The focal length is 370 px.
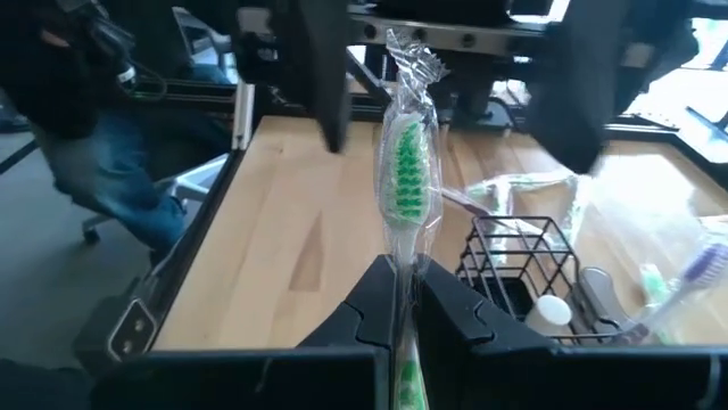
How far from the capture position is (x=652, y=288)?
1.255ft

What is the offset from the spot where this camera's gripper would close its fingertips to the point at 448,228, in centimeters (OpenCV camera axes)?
(8.2, 1.0, 33.3)

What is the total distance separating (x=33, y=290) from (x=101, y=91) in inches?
40.07

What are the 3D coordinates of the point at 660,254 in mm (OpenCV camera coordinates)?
(346, 60, 437)

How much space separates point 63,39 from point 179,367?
2.464 feet

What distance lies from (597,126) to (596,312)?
0.683 feet

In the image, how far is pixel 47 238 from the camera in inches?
54.33

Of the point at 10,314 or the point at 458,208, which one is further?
the point at 10,314

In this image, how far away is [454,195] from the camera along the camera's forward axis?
0.479 meters

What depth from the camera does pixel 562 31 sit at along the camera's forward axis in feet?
0.401

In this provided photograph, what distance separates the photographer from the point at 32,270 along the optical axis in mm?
1267

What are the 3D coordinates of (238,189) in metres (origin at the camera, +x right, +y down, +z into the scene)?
(-0.170, -0.019, 0.467)

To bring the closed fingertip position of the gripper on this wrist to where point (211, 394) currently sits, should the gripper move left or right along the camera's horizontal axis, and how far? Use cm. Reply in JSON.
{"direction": "left", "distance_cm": 2.6}

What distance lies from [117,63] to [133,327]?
49.1 cm

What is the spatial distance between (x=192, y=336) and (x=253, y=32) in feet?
0.881

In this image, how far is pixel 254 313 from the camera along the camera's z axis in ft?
1.105

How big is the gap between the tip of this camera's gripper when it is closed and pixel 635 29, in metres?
0.132

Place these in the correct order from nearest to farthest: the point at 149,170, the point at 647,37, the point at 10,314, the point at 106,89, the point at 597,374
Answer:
the point at 597,374
the point at 647,37
the point at 106,89
the point at 149,170
the point at 10,314

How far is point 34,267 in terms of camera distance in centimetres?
128.0

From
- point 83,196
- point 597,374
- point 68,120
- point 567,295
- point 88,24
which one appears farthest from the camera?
point 83,196

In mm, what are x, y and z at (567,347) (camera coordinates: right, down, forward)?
(19, 14, 36)

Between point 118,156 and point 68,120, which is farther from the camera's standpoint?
point 118,156

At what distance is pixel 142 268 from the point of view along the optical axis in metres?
1.298

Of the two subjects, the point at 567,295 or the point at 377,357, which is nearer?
the point at 377,357

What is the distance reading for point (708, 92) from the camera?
284.7 centimetres

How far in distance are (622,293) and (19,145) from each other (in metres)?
2.516

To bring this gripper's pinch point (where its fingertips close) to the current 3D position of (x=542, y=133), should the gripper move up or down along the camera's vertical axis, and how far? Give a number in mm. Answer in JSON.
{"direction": "up", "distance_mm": 44}
